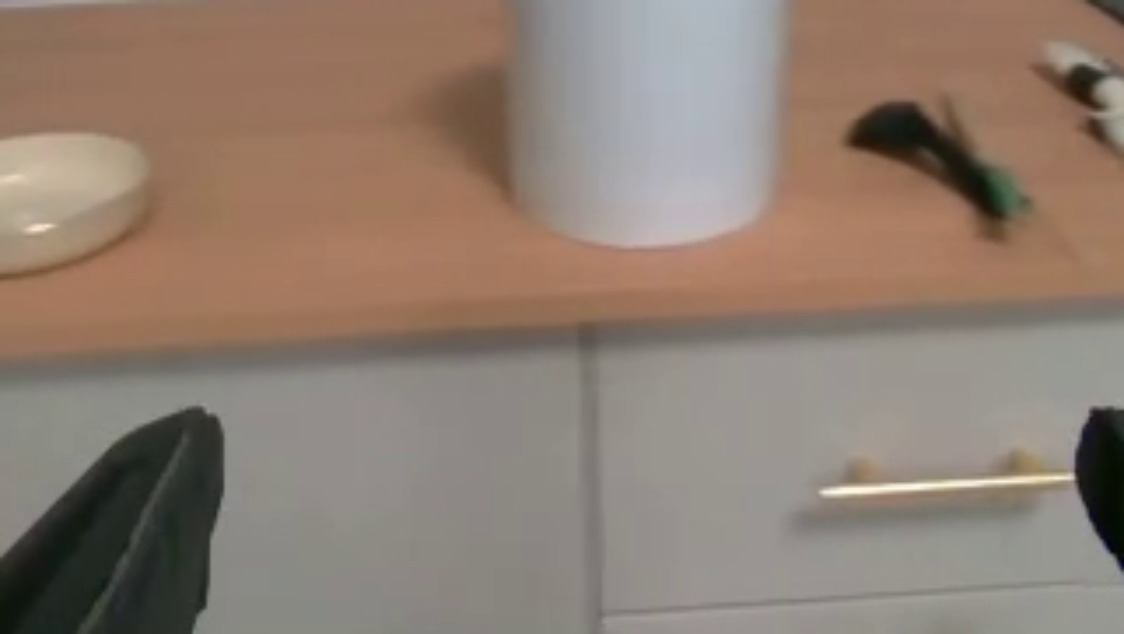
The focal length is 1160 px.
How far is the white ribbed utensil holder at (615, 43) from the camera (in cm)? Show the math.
Physical size ~ 12.2 cm
Edge pixels: (516, 43), (782, 43)
Apparent size = 782 - 516 = 266 px
Distance = focal length * physical size / apparent size = 1160 * 12.2 / 266 = 53.2 cm
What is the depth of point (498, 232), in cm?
56.9
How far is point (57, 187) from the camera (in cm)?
62.3
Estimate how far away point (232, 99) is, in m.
0.752
